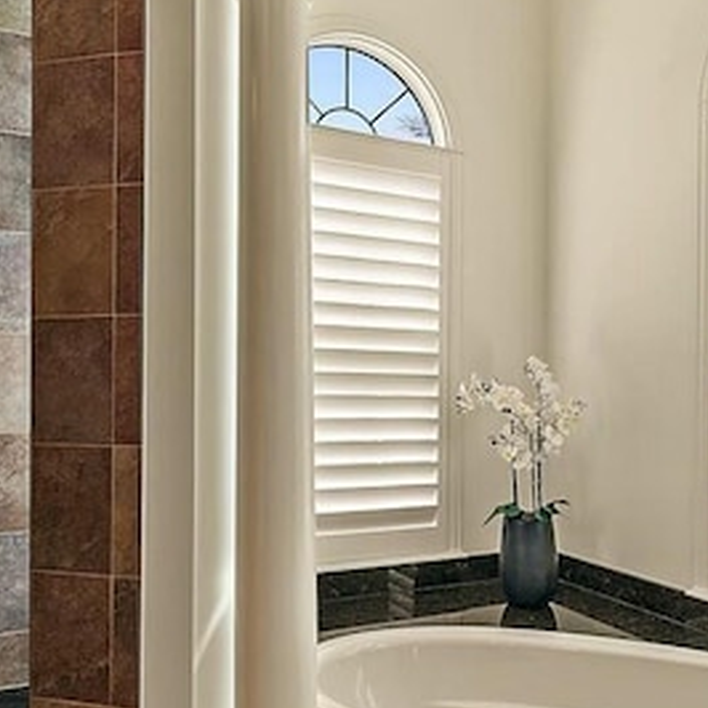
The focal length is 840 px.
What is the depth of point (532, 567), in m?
2.721
